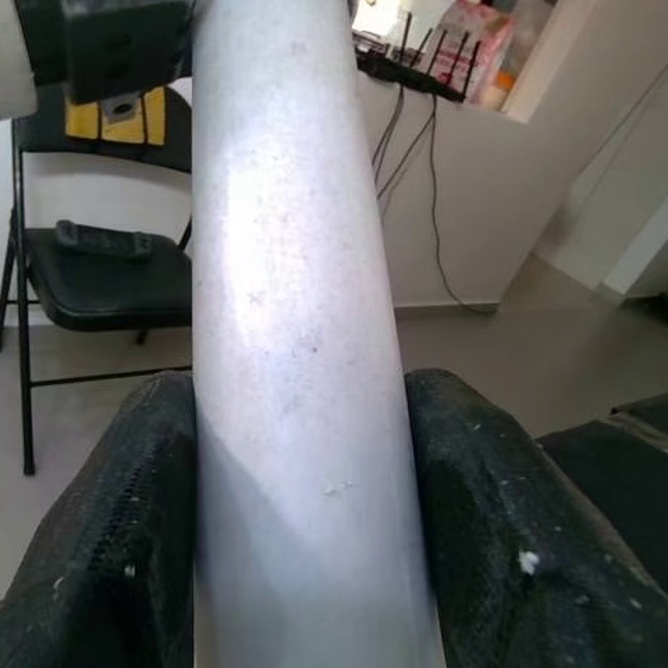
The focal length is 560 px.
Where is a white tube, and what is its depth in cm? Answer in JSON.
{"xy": [312, 581], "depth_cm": 7.1}
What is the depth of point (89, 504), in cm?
6.3
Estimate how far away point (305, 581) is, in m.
0.071
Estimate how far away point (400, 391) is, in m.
0.086
